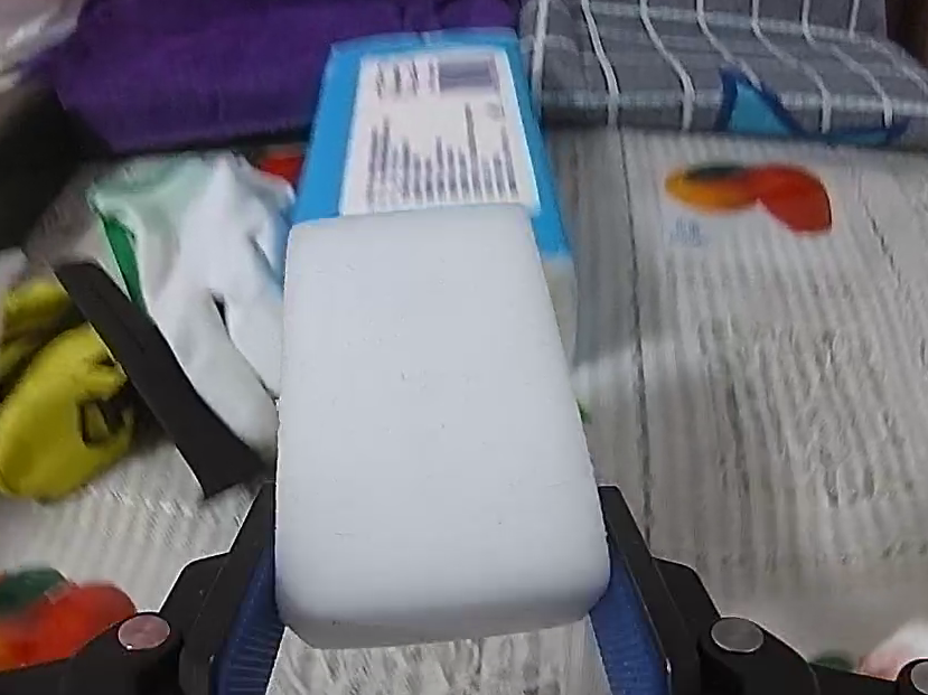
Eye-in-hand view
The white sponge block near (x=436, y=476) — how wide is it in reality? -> Maybe 47mm.
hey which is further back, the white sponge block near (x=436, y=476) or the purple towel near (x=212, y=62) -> The purple towel, by depth.
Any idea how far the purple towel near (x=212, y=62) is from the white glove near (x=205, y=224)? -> Around 251mm, point to point.
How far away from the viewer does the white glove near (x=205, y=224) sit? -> Estimated at 248mm.
